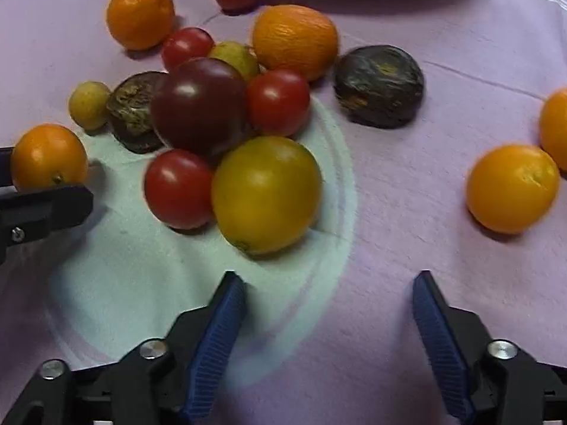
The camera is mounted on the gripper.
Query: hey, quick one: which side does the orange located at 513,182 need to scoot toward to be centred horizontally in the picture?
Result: left
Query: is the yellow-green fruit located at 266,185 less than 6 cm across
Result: yes
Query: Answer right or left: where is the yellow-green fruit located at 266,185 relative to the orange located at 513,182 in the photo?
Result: left
